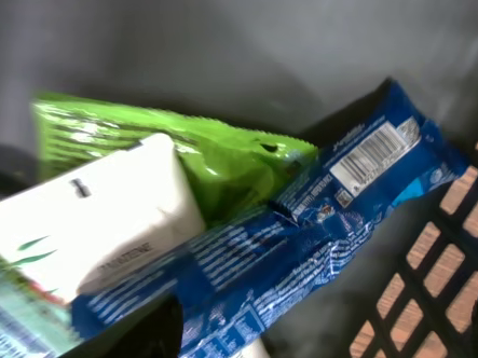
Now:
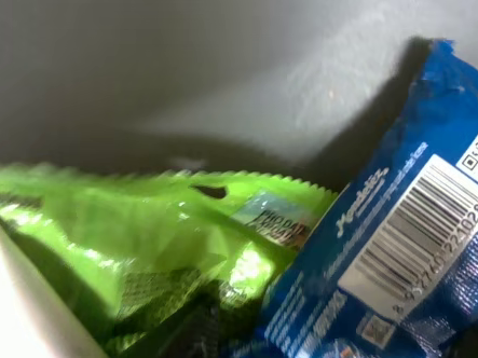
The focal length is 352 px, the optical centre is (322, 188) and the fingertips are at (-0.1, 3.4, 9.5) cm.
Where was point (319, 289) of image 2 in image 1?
[318, 173]
